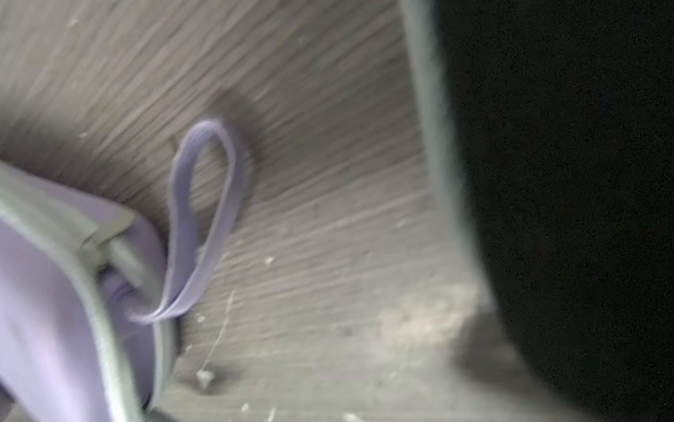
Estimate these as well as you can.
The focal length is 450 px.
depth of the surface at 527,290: 10 centimetres
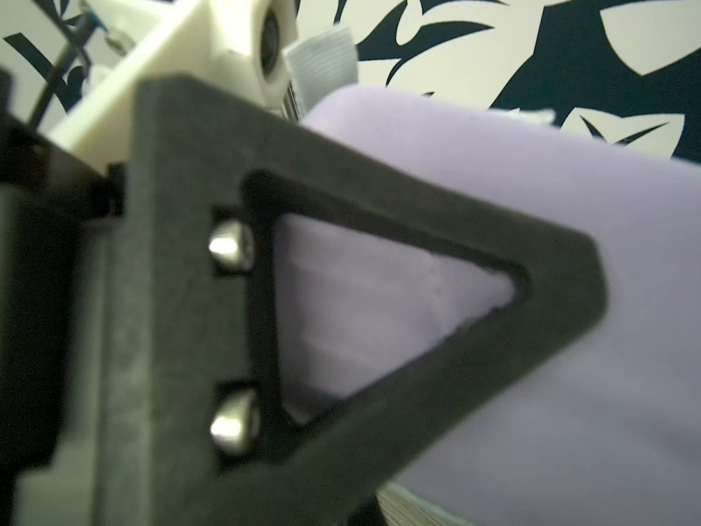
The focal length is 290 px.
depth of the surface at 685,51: 31 centimetres
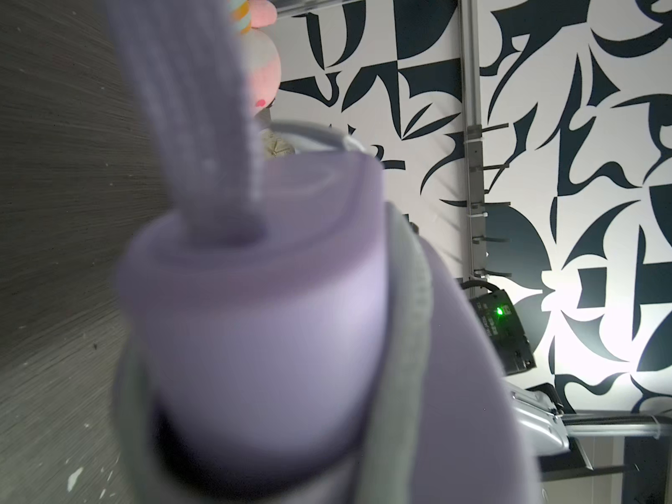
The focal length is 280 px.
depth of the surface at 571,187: 65 centimetres
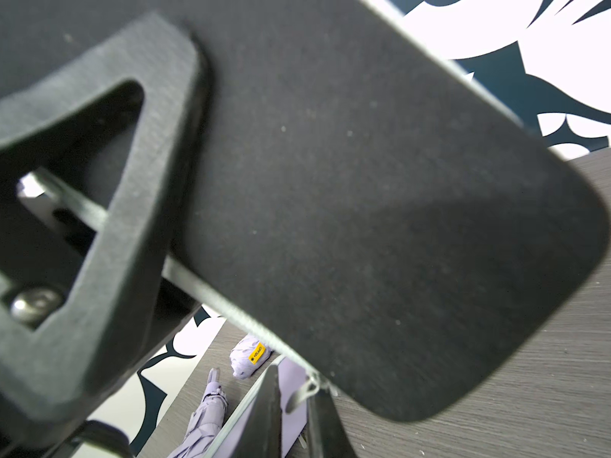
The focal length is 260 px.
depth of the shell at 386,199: 6 centimetres
